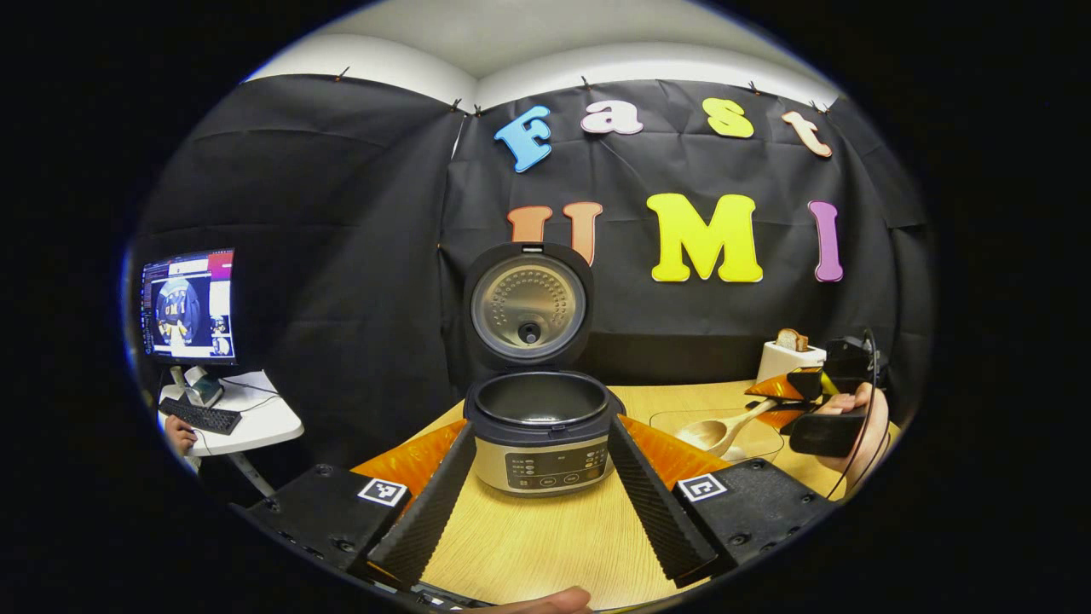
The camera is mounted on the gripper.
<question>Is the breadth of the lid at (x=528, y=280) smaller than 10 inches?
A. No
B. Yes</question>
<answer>B.</answer>
